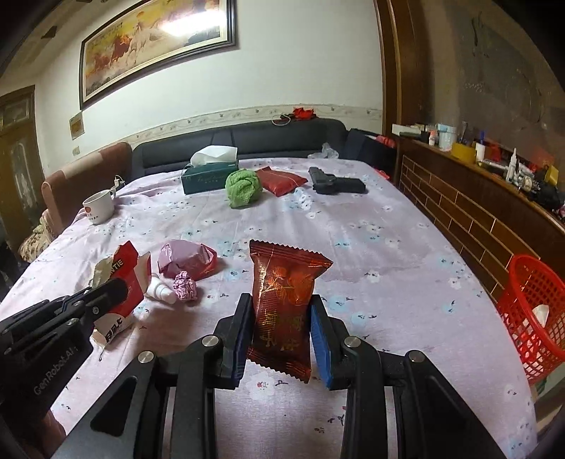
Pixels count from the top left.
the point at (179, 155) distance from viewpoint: 1.44 meters
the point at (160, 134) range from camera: 1.57 meters
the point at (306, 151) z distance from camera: 1.38 meters
